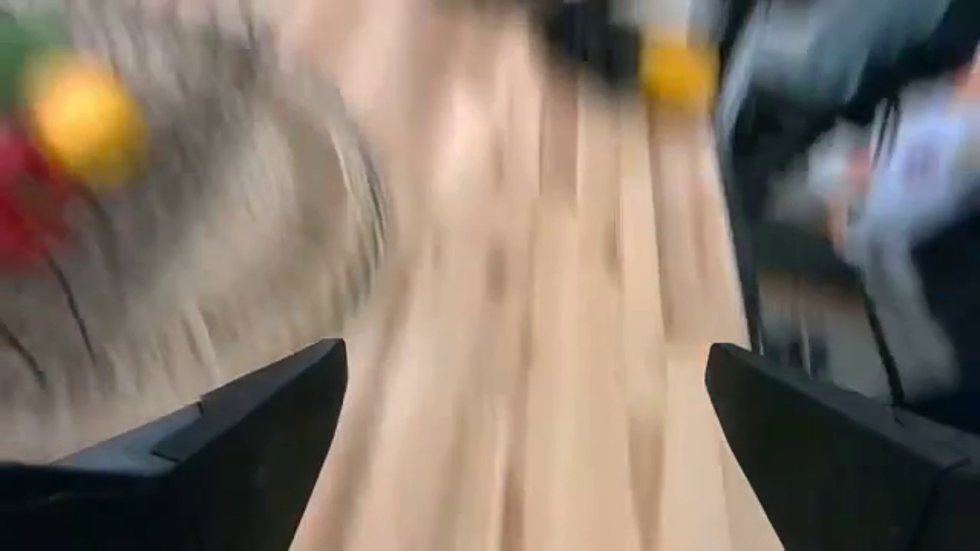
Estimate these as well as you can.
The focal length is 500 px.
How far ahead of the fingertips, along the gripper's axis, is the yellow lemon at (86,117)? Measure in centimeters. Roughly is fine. 23
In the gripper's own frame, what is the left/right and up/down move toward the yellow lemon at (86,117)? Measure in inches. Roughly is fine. 11 left and 2 up
